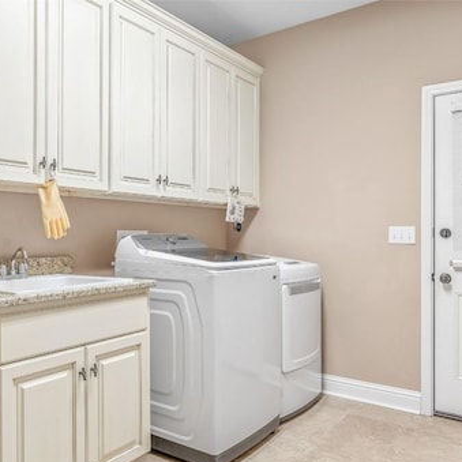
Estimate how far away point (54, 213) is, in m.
2.084
